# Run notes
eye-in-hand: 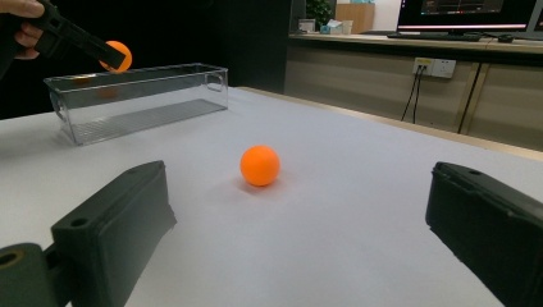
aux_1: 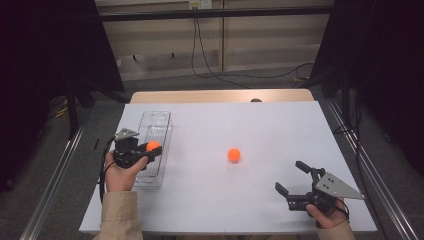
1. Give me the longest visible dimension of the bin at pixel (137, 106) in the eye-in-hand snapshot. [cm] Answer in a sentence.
End to end, the bin at pixel (137, 106) in the eye-in-hand snapshot spans about 25.4 centimetres.
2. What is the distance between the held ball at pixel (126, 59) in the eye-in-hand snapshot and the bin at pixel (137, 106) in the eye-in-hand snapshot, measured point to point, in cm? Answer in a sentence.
The actual distance between the held ball at pixel (126, 59) in the eye-in-hand snapshot and the bin at pixel (137, 106) in the eye-in-hand snapshot is close to 6.5 centimetres.
